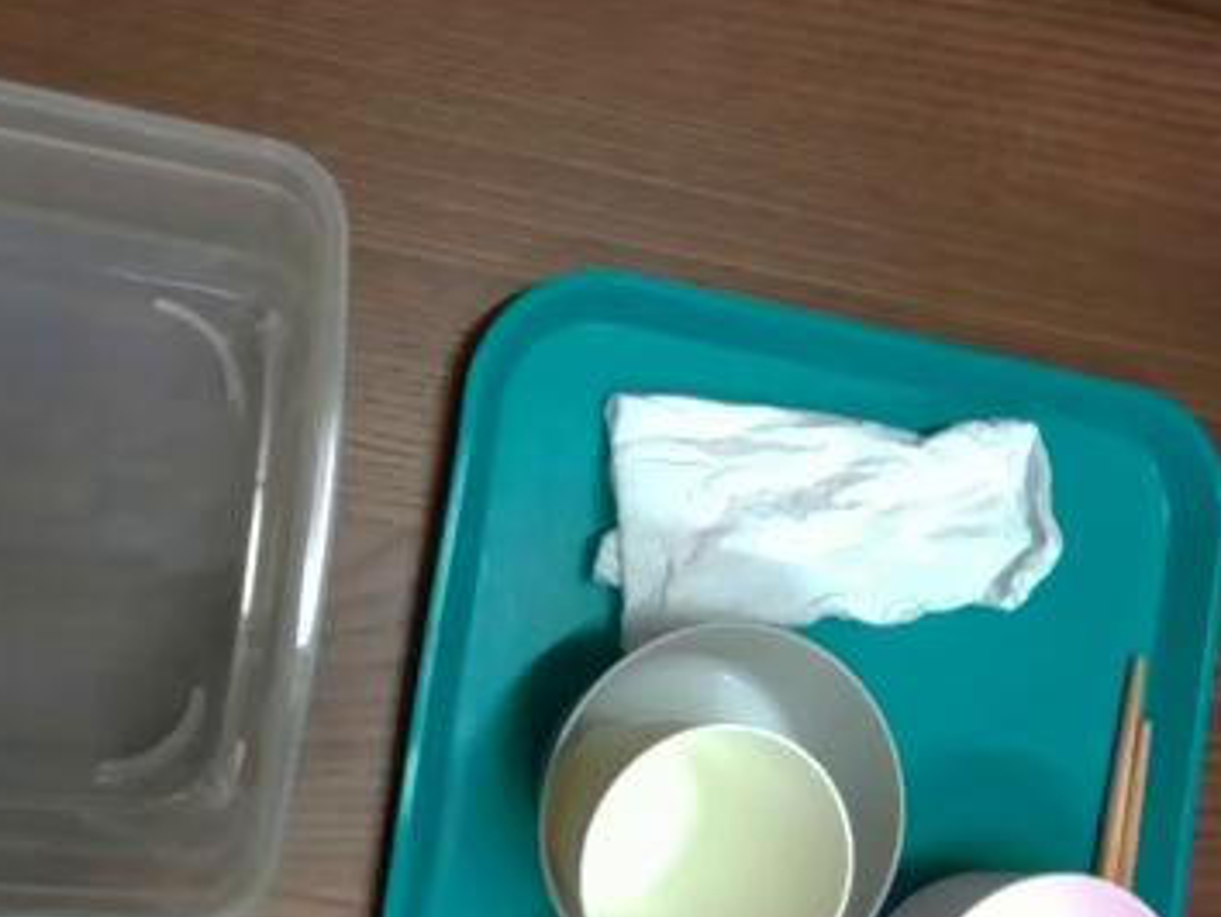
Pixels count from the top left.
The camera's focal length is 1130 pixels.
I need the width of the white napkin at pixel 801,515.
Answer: 6.8 centimeters
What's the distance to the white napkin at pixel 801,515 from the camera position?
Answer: 38.6 centimeters
